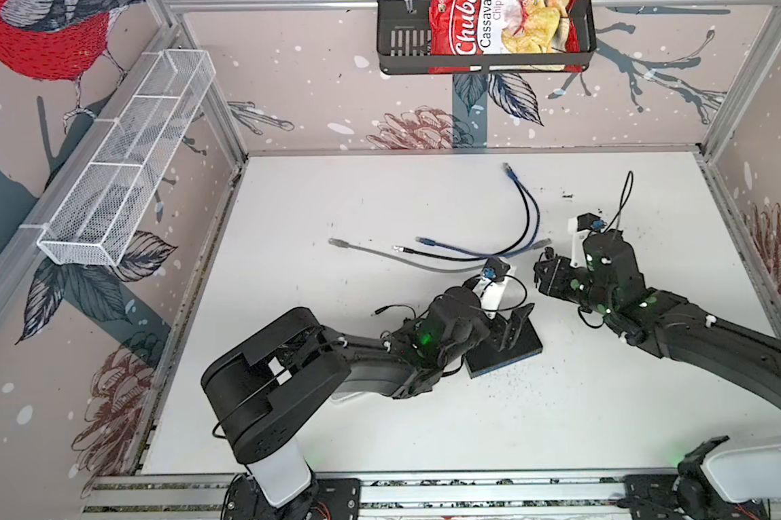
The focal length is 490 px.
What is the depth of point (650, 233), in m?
1.087
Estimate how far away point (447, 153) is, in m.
1.299
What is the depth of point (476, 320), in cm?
67.7
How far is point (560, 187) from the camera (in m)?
1.178
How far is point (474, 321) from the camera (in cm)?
67.9
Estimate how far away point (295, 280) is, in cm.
101.2
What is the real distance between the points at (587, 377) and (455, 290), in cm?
35.6
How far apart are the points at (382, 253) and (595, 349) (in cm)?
46.4
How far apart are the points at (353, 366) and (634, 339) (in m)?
0.359
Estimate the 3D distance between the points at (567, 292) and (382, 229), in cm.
46.6
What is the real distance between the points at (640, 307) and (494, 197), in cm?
54.0
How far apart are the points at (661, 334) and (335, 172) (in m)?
0.858
